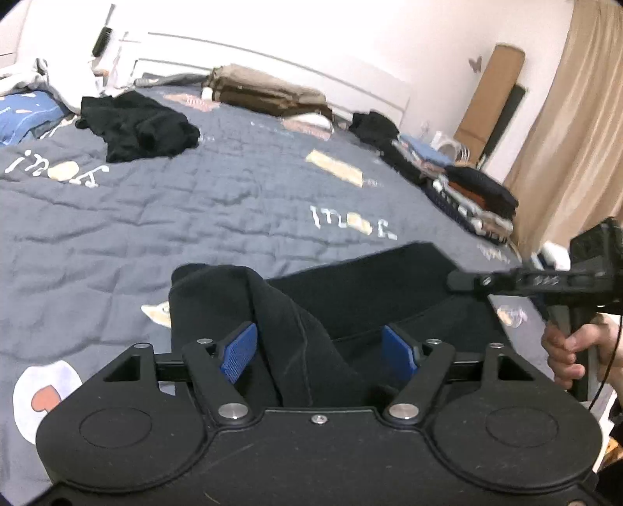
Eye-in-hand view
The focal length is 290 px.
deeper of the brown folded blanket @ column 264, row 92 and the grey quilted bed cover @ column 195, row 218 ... the brown folded blanket
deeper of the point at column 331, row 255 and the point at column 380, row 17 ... the point at column 380, row 17
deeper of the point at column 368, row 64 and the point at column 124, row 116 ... the point at column 368, row 64
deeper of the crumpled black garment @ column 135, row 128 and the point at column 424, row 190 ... the point at column 424, row 190
